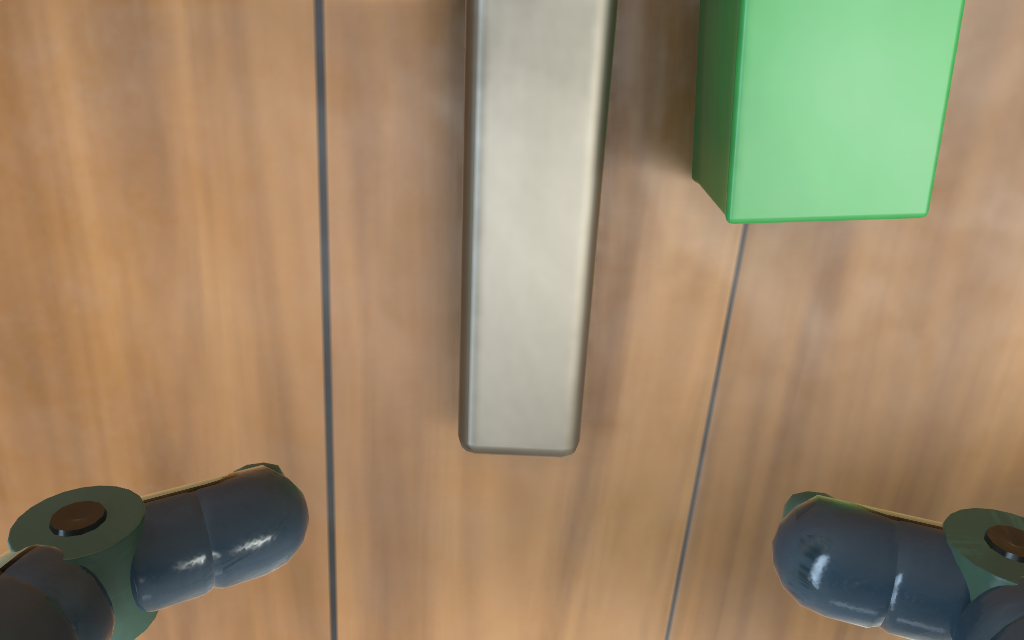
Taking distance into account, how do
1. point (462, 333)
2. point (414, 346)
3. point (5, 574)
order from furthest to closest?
point (414, 346), point (462, 333), point (5, 574)

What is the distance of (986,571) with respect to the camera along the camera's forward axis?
6.8 centimetres

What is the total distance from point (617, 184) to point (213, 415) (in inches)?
6.22

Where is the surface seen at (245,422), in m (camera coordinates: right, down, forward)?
(-0.093, 0.036, 0.277)

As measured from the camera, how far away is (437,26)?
0.225m

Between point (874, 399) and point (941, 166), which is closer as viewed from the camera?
point (941, 166)

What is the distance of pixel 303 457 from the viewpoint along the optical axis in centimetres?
28.3

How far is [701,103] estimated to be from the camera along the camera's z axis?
22.3cm

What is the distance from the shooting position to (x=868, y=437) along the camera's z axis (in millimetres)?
275

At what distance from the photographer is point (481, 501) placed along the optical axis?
28.9 cm

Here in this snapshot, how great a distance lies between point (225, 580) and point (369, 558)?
237mm

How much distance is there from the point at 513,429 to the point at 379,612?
11.0 cm

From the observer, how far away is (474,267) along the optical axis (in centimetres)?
23.3

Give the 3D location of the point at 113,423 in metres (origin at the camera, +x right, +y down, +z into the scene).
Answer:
(-0.139, 0.036, 0.279)

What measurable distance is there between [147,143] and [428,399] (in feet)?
0.389

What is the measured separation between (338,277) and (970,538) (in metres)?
0.211

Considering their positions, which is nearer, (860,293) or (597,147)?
(597,147)

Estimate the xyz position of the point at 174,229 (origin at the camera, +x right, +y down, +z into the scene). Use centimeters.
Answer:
(-10.6, -2.8, 25.0)

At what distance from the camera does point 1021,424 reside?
0.272m

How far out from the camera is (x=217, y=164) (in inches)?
9.53

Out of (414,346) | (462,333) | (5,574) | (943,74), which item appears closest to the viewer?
(5,574)

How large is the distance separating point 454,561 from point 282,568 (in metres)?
0.065

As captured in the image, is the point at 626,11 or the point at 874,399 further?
the point at 874,399
